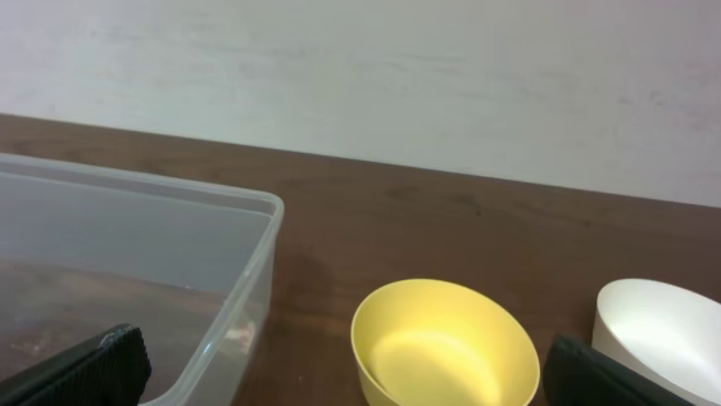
camera to pixel (450, 357) distance pls
Answer: approximately 30.9cm
Please report the distance between the lens and the yellow bowl at pixel (447, 360).
Answer: approximately 30.6cm
depth of pixel (109, 26)
Answer: approximately 55.3cm
How far away does pixel (95, 72) sit from the point where this was shot?
Answer: approximately 58.7cm
how far between the yellow bowl at pixel (447, 360) and pixel (95, 72)
Answer: approximately 61.2cm
How far into the scene is pixel (244, 404), counting from the camera?
Answer: approximately 25.8cm
From this vantage point, how far off is pixel (68, 139)?
Answer: approximately 57.2cm
